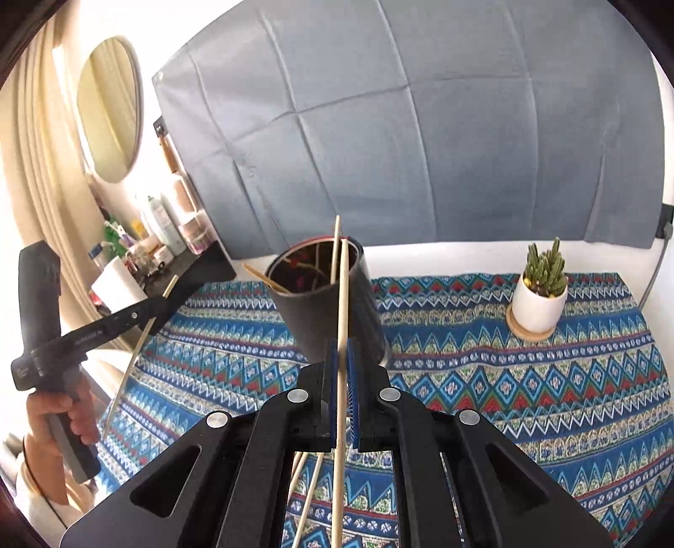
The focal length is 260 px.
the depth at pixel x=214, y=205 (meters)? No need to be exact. approximately 0.62 m
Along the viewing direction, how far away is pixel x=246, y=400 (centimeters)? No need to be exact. approximately 33 cm
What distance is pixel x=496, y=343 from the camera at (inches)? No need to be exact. approximately 11 in
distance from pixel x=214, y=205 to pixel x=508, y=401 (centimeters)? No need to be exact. approximately 74 cm
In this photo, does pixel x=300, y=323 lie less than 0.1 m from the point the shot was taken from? no
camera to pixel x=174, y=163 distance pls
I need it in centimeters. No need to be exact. approximately 55 cm
